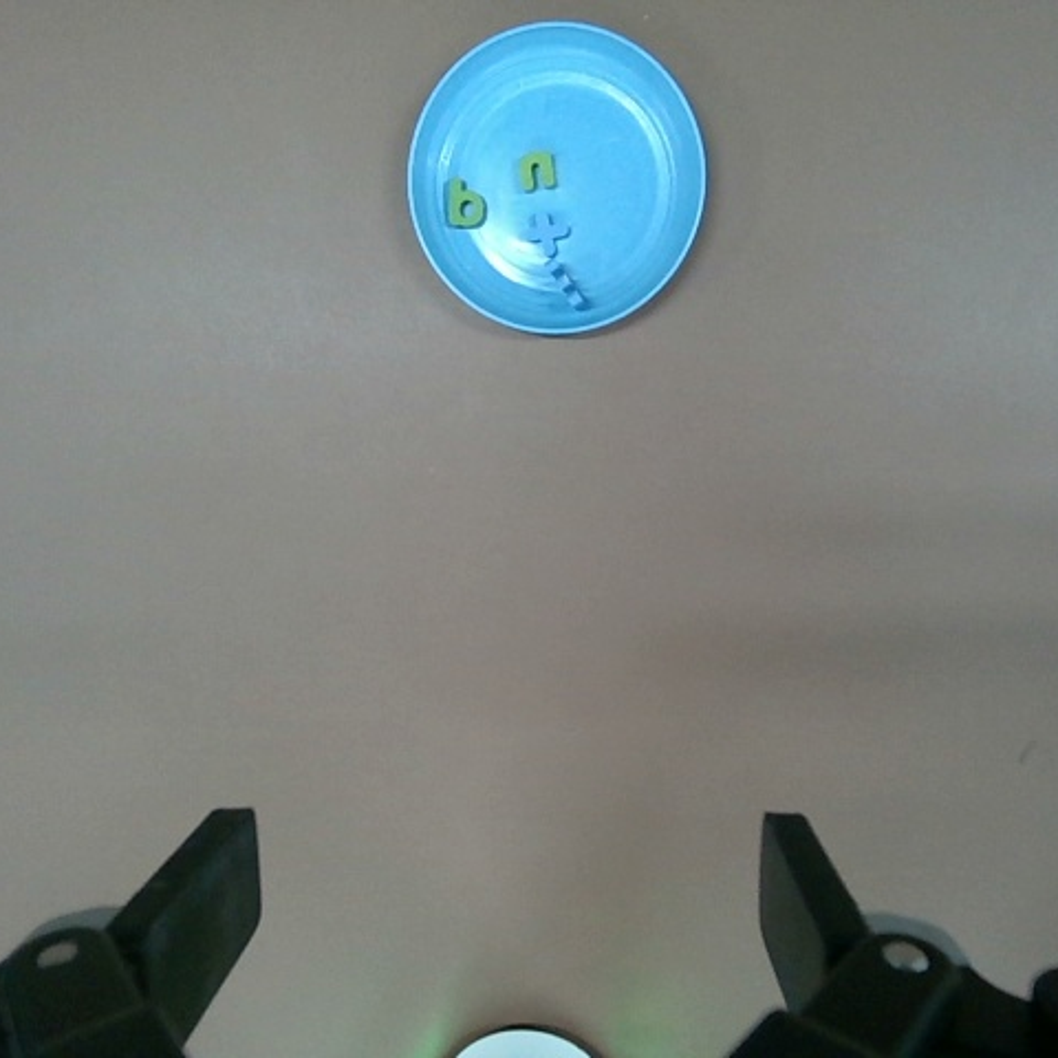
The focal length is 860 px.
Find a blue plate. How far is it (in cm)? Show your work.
Position in the image: (558, 159)
Opposite edges: (423, 110), (689, 243)
Size in the image = sqrt((689 - 423)^2 + (243 - 110)^2) = 297 px
Real size: about 20.0 cm
Distance = focal length * real size / size in the image = 860 * 20.0 / 297 = 57.9 cm
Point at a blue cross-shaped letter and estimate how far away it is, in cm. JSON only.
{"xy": [543, 230], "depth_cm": 59.2}
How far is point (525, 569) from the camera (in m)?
0.64
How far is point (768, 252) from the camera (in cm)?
59.4
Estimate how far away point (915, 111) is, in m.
0.58
